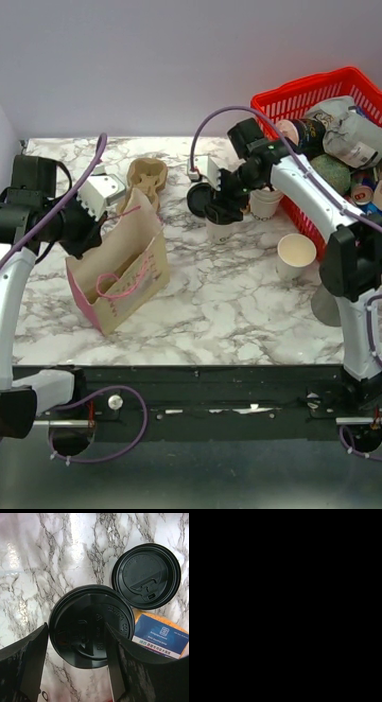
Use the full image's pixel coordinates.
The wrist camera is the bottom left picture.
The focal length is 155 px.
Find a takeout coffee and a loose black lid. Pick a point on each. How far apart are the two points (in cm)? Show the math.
Takeout coffee: at (85, 615), depth ~ 14.7 cm
Loose black lid: at (146, 576), depth ~ 23.0 cm
Gap across the image ~ 10.7 cm
Depth gap = 23.0 - 14.7 = 8.3 cm
Total distance = sqrt(gap across the image**2 + depth gap**2) = sqrt(10.7**2 + 8.3**2) = 13.5 cm
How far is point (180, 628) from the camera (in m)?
0.253
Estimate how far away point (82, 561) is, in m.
0.251
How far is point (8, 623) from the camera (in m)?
0.267
